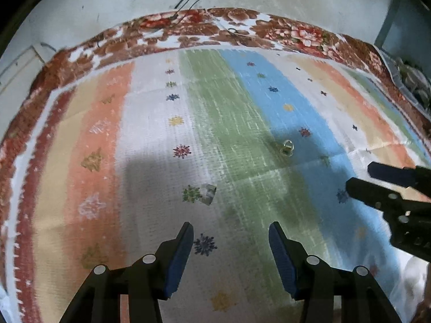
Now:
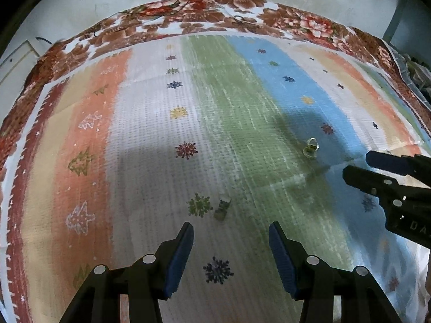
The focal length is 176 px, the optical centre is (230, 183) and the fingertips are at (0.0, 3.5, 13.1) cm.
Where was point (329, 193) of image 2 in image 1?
[303, 186]
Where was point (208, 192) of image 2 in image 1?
[198, 184]
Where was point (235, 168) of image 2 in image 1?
[221, 165]
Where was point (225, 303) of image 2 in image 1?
[210, 273]
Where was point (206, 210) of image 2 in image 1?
[197, 197]
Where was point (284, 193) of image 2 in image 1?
[261, 184]
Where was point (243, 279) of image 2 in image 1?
[226, 253]
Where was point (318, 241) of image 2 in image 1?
[291, 224]
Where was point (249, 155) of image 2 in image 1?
[233, 155]
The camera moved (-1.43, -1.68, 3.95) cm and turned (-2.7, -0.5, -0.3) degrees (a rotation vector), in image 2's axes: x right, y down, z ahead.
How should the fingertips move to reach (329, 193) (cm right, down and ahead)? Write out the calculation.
Same point in image 1: (303, 186)
Lens distortion: too large to triangulate
Depth by eye ≈ 17.0 cm
Right of the camera ≈ 10.8 cm
Down from the camera ≈ 1.1 cm
Offset = (right, down, depth) - fingertips = (10.8, 1.1, 17.0) - (0.0, 3.5, 13.1) = (10.8, -2.4, 3.9) cm
Would the fingertips close on that exact spot? no
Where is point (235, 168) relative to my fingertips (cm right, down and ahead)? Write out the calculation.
Same point in image 1: (221, 165)
Lens distortion: too large to triangulate
Depth by eye ≈ 17.1 cm
Right of the camera = (x - centre x) × depth / focal length = (235 - 230) × 17.1 / 176 = 0.5 cm
Down from the camera = (y - centre y) × depth / focal length = (168 - 183) × 17.1 / 176 = -1.5 cm
Offset = (right, down, depth) - fingertips = (0.5, -1.5, 17.1) - (0.0, 3.5, 13.1) = (0.5, -5.0, 4.0) cm
Would the fingertips close on that exact spot? no
